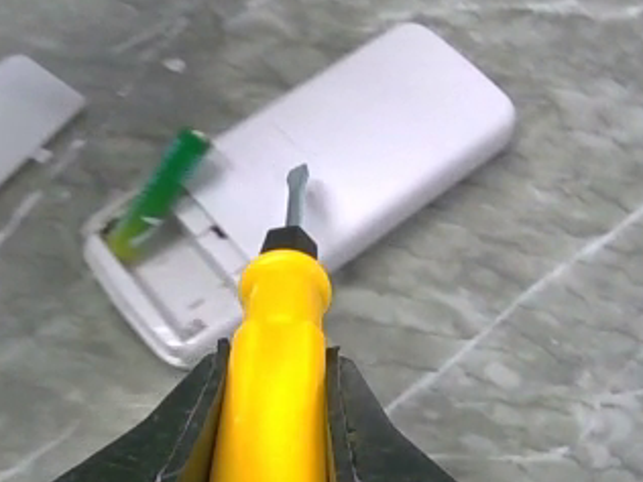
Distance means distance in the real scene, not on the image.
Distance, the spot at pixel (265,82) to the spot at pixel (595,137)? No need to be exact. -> 11 cm
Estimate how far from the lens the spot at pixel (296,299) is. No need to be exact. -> 15 cm
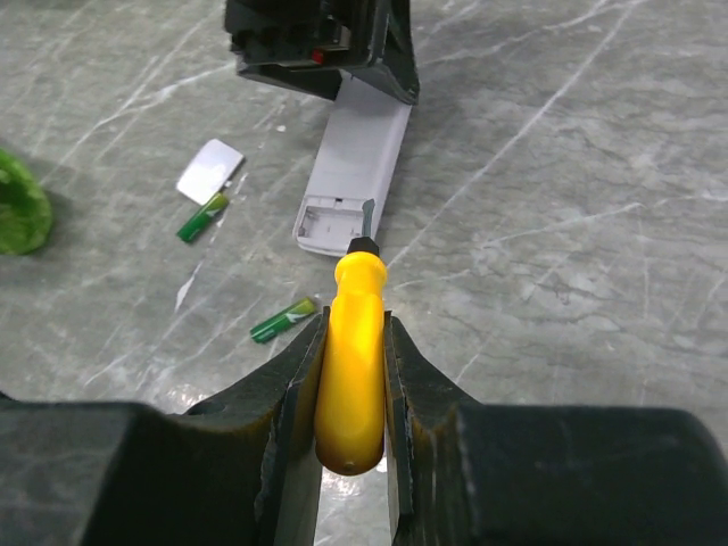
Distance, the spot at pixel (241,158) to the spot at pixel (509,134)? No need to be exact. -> 19 cm
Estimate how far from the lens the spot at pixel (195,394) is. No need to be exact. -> 28 cm
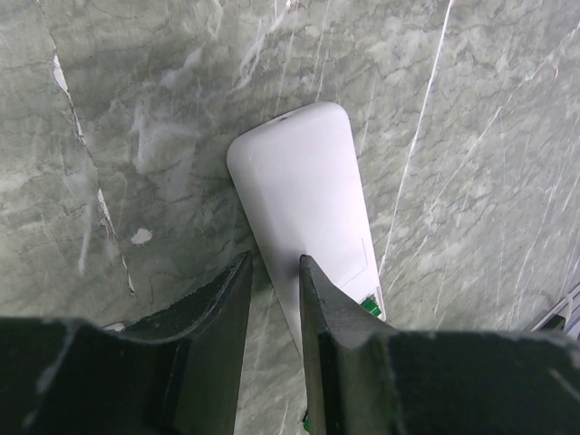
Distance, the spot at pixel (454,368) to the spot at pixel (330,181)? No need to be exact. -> 12 cm
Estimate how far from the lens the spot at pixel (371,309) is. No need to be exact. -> 19 cm
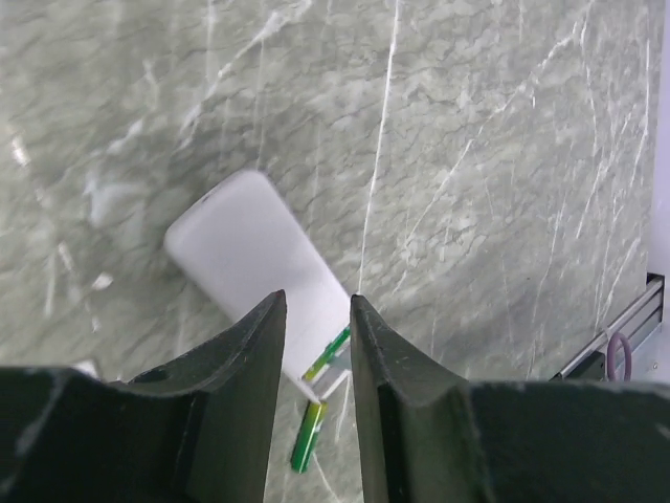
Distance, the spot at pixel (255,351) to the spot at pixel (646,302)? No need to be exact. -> 64 cm
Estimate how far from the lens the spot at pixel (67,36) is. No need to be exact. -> 15 cm
